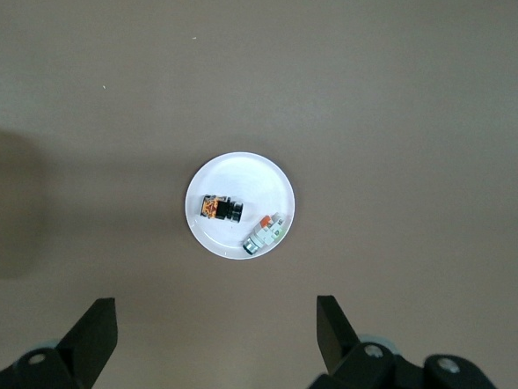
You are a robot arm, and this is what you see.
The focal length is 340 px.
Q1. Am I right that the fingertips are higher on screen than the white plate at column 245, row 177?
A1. no

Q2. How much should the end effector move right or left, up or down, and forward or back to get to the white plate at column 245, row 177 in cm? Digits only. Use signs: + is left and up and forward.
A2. [-2.7, +1.5, +41.9]

